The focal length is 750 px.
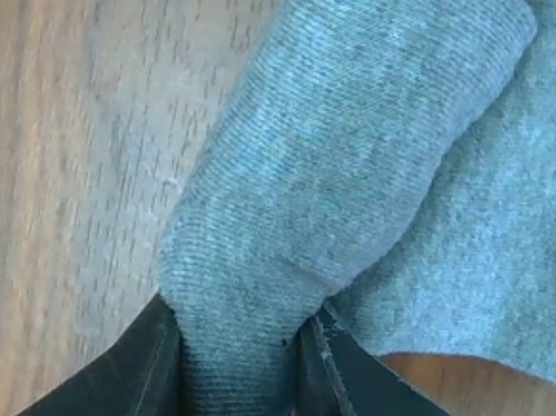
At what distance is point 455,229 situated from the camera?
137 millimetres

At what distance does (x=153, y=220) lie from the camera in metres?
0.164

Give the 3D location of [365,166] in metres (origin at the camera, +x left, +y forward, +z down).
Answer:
(-0.013, 0.117, -0.006)

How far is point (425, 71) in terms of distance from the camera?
0.374 ft

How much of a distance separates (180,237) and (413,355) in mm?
62

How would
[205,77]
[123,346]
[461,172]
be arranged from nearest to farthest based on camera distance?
[123,346] → [461,172] → [205,77]

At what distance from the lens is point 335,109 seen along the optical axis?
114 mm

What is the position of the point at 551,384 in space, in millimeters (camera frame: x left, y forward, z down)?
(-55, 154, 36)

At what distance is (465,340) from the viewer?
0.144 metres

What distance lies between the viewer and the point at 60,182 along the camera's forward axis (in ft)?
0.546

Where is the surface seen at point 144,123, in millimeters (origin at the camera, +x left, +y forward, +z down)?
(29, 160, -18)

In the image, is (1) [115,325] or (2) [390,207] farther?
(1) [115,325]

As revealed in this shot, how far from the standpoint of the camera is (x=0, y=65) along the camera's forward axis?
16.4 centimetres

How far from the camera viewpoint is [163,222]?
6.44 inches

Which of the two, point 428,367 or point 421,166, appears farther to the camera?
point 428,367

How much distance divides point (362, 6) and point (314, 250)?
3.8 cm

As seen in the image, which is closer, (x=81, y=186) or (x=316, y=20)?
(x=316, y=20)

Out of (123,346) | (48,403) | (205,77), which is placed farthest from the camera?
(205,77)

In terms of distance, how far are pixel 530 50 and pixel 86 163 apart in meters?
0.093

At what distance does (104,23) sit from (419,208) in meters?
0.077

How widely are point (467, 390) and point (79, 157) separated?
0.097 meters

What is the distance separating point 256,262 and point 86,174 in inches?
2.49

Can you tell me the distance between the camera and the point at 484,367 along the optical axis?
6.12 inches
